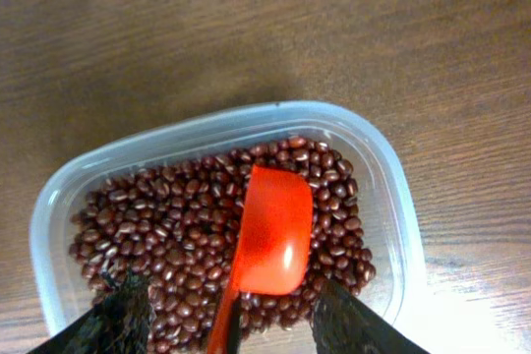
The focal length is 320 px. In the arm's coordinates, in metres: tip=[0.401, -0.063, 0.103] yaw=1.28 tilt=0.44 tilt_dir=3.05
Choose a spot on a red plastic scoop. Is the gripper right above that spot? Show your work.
Red plastic scoop: pixel (274, 234)
Spot straight below the gripper: (243, 262)
Error right in the image ≈ 0.012 m
Error up in the image ≈ 0.011 m
Image right, in the arm's axes = (cos(yaw), sin(yaw)) = (cos(1.28), sin(1.28)) = (0.287, 0.958)
Image up, in the arm's axes = (-sin(yaw), cos(yaw)) = (-0.958, 0.287)
Move = error right × image right + error up × image up = 0.012 × (0.287, 0.958) + 0.011 × (-0.958, 0.287) = (-0.007, 0.015) m
Goal = tip + move = (0.401, -0.063) + (-0.007, 0.015) = (0.394, -0.048) m
Distance to move = √((-0.007)² + 0.015²) = 0.017 m
Lined up (within 0.02 m)? 0.017 < 0.02, so yes
